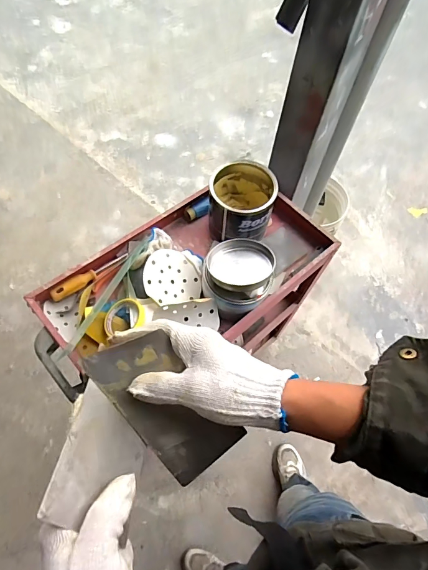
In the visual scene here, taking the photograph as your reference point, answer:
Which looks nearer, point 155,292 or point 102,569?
point 102,569

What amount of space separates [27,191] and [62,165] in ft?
0.727

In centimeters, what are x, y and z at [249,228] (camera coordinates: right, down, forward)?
(8.0, -13.0, 84.6)

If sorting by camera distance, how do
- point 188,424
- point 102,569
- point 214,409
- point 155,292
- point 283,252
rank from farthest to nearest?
point 283,252 → point 155,292 → point 188,424 → point 214,409 → point 102,569

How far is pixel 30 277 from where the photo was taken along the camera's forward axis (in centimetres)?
161.0

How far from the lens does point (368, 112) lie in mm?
2190

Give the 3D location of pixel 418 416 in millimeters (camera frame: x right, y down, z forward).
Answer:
(156, 100, 282)

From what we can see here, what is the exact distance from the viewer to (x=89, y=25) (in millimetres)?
2336

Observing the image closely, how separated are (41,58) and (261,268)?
225.2 cm

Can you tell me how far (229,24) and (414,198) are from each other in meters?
1.562

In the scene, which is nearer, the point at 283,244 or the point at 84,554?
the point at 84,554

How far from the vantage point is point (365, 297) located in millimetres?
1646

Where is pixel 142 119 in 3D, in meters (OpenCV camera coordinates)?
(-0.405, -0.930, 2.094)

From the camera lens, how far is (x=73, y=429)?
0.916ft

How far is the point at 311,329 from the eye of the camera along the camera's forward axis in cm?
157.2

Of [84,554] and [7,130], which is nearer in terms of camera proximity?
[84,554]

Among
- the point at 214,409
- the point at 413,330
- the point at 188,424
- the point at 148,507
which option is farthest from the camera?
the point at 413,330

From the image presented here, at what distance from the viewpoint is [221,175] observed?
2.772 feet

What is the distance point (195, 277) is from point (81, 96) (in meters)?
1.824

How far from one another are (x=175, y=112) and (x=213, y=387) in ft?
6.908

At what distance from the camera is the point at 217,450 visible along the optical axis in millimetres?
332

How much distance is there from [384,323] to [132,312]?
4.037 feet

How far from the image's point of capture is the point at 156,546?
1163 mm
